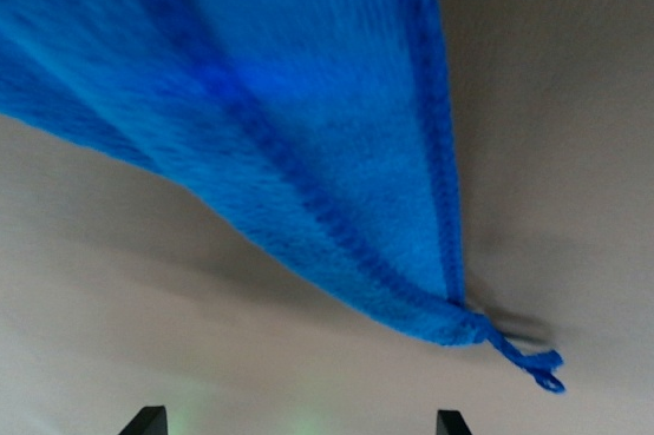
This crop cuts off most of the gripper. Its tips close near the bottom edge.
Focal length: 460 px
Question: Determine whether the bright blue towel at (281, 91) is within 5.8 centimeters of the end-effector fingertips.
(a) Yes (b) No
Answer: (b)

